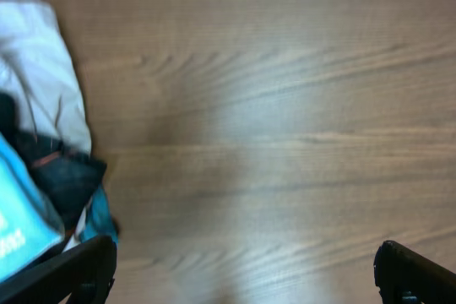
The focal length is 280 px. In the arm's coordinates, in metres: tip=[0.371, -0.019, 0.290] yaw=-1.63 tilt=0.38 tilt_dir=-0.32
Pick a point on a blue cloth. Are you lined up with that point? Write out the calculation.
Blue cloth: pixel (20, 229)
Spot straight below the gripper: (225, 157)
Offset right in the image ≈ -0.178 m
Offset up in the image ≈ -0.047 m
Image right, in the arm's axes = (cos(yaw), sin(yaw)) = (cos(-1.63), sin(-1.63)) = (-0.059, -0.998)
Image up, in the arm's axes = (-sin(yaw), cos(yaw)) = (0.998, -0.059)
Move = offset right × image right + offset up × image up = -0.178 × (-0.059, -0.998) + (-0.047) × (0.998, -0.059) = (-0.036, 0.180) m
New position = tip + move = (0.371, -0.019) + (-0.036, 0.180) = (0.335, 0.161) m
Distance to move = √((-0.036)² + 0.180²) = 0.184 m
Lined up (within 0.02 m)? 0.184 ≥ 0.02, so no
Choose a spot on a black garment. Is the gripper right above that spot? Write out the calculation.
Black garment: pixel (65, 171)
Spot straight below the gripper: (225, 157)
Offset right in the image ≈ -0.167 m
Offset up in the image ≈ -0.005 m
Image right, in the arm's axes = (cos(yaw), sin(yaw)) = (cos(-1.63), sin(-1.63)) = (-0.059, -0.998)
Image up, in the arm's axes = (-sin(yaw), cos(yaw)) = (0.998, -0.059)
Move = offset right × image right + offset up × image up = -0.167 × (-0.059, -0.998) + (-0.005) × (0.998, -0.059) = (0.005, 0.167) m
New position = tip + move = (0.371, -0.019) + (0.005, 0.167) = (0.376, 0.148) m
Distance to move = √(0.005² + 0.167²) = 0.167 m
Lined up (within 0.02 m)? 0.167 ≥ 0.02, so no
